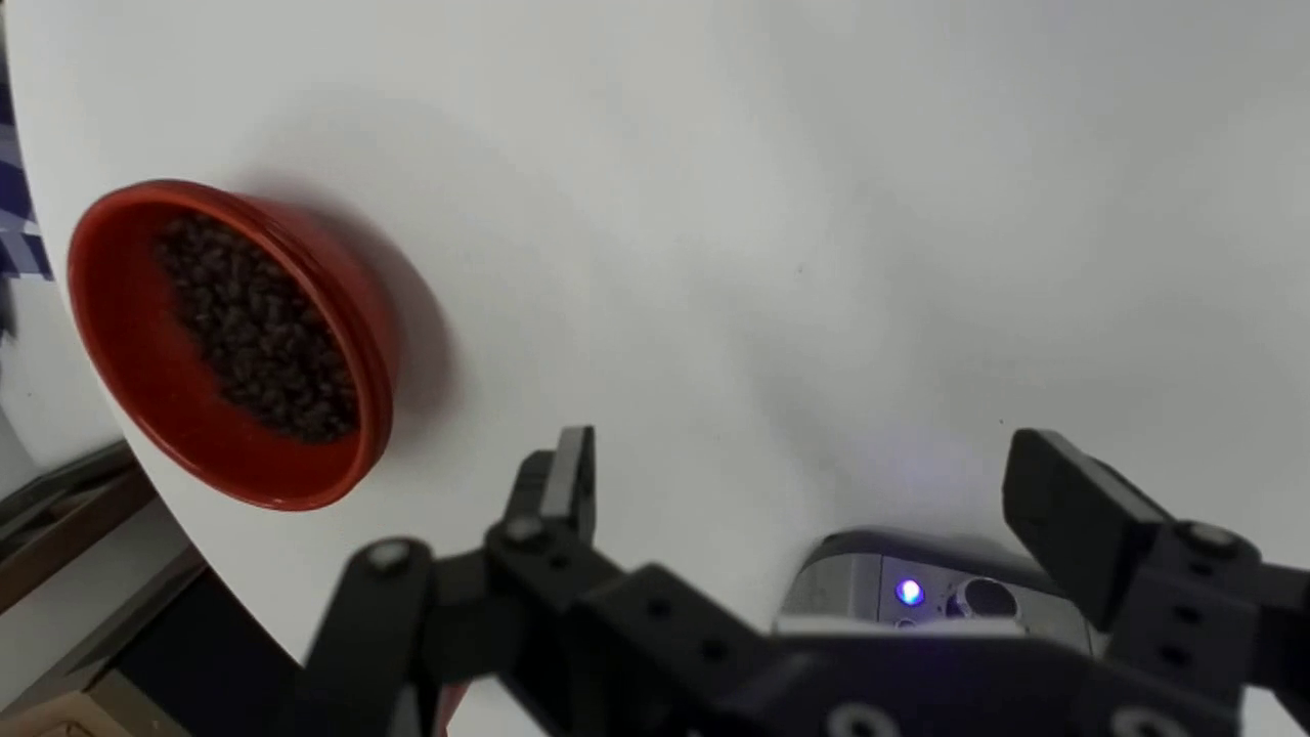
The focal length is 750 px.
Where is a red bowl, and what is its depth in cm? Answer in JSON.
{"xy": [369, 337], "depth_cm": 33.8}
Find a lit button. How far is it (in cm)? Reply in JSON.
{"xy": [911, 593], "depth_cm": 32.0}
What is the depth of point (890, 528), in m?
0.354
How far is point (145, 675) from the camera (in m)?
0.847
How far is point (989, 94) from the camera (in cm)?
25.0
